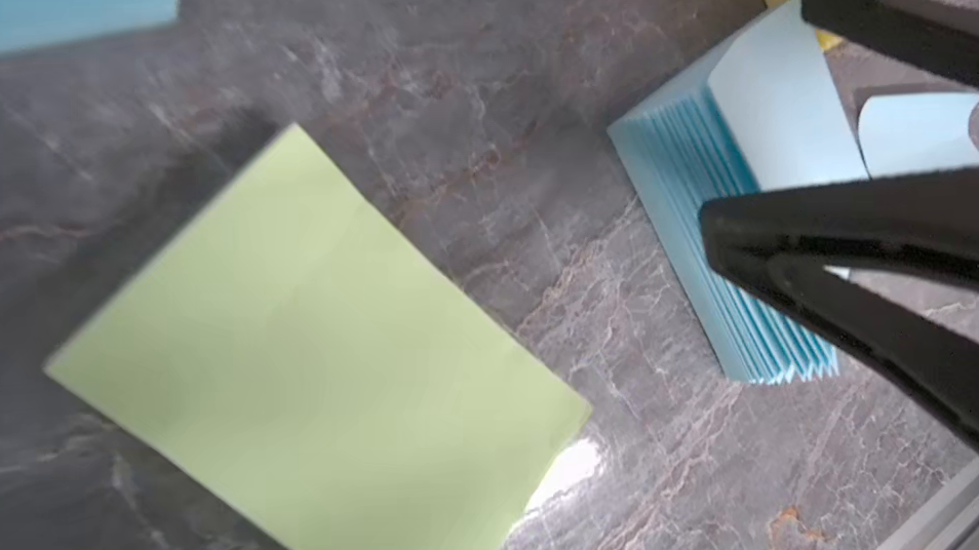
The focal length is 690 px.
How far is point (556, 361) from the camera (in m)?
0.163
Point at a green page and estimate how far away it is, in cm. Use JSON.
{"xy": [290, 354], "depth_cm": 12.2}
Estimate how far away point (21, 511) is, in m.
0.106
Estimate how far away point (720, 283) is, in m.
0.174
